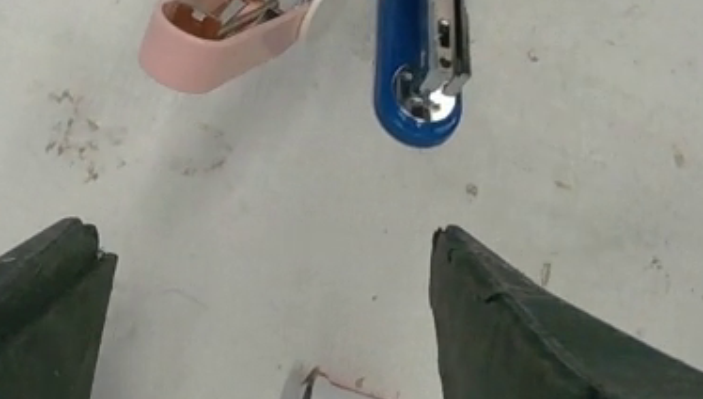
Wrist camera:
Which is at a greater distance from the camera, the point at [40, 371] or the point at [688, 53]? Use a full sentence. Ranking the point at [40, 371] and the point at [688, 53] by depth, the farther comes out as the point at [688, 53].
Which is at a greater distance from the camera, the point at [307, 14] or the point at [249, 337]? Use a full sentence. Ranking the point at [307, 14] and the point at [249, 337] by depth, the farther comes out as the point at [249, 337].
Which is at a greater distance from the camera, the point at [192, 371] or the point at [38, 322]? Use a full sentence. Ranking the point at [192, 371] and the point at [38, 322] by depth, the farther comes out as the point at [192, 371].
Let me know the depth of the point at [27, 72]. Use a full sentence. Seen from the camera, the point at [27, 72] lies at a depth of 0.300 metres.
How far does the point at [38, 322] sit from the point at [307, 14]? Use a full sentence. The distance separating the point at [307, 14] and the point at [38, 322] is roughly 0.150 metres.
